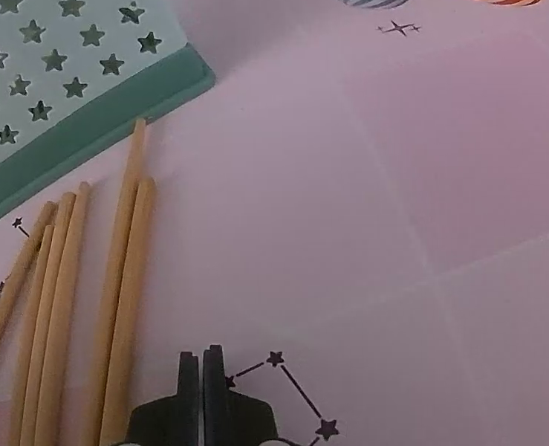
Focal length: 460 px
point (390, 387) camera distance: 11.3 centimetres
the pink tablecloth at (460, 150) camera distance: 15.0 centimetres
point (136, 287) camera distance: 15.1 centimetres
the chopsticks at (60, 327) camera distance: 14.7 centimetres
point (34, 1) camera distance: 14.2 centimetres
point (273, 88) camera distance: 19.3 centimetres
